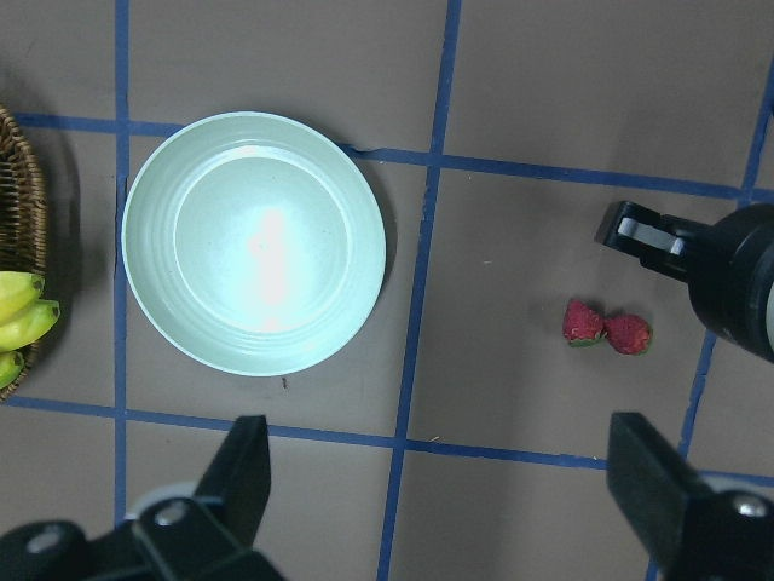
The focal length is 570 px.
is the red strawberry at (x=584, y=323) left of the jaws
Nope.
Depth estimate for the red strawberry at (x=584, y=323), please. (in meters)
0.432 meters.
The plate at (x=254, y=230) is on the left or the right of the end effector?
Left.
up or down in the cam view to aim at the plate at (x=254, y=230)
Up.
Give the along-axis distance from the fingertip plane to the plate at (x=254, y=230). (in meters)
0.289 meters.
